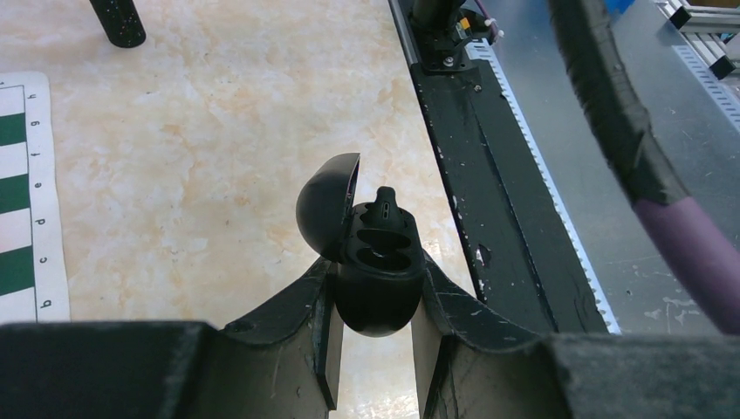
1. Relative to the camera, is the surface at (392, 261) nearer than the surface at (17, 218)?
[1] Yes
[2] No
[1]
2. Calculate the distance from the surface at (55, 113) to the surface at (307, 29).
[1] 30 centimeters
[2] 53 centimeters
[1]
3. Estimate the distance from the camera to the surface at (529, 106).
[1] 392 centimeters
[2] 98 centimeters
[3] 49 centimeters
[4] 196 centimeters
[3]
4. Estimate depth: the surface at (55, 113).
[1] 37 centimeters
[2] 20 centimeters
[1]
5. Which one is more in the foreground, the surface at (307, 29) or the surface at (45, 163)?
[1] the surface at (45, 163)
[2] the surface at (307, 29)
[1]
